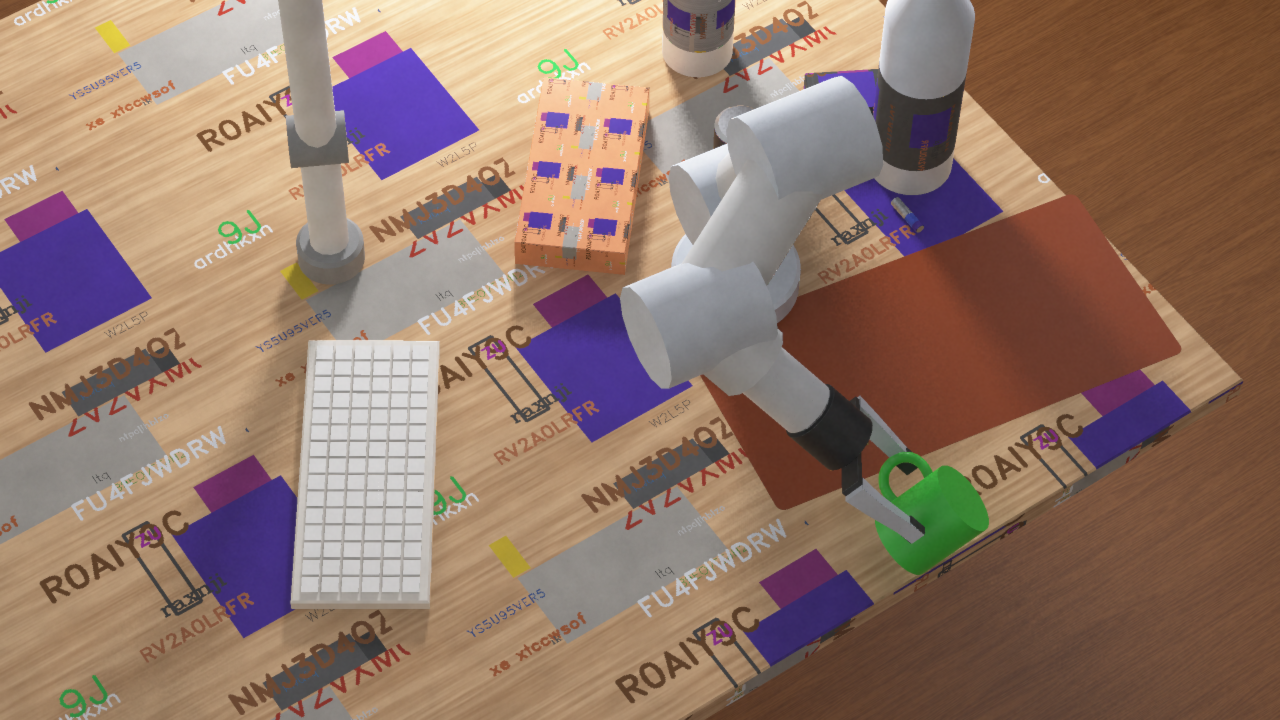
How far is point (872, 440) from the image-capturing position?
283.9cm

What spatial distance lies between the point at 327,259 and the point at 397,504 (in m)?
0.29

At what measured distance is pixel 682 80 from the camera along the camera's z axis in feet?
10.53

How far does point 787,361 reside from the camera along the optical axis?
8.911ft

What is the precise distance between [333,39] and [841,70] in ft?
1.79

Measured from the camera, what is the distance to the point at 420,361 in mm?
2976

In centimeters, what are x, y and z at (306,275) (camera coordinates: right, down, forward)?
(-33.7, -8.5, 304.8)

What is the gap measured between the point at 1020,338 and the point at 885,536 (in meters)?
0.33

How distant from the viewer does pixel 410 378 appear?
2968 millimetres

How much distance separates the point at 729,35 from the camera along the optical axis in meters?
3.18

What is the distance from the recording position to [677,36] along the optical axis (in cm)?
316.8

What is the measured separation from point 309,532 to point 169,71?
2.010 ft

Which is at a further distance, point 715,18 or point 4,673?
point 715,18

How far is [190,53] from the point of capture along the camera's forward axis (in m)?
3.22

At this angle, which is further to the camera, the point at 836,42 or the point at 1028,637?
the point at 1028,637

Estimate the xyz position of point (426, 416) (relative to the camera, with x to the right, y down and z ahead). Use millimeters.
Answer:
(-208, 55, 2941)

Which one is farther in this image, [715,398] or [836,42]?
[836,42]
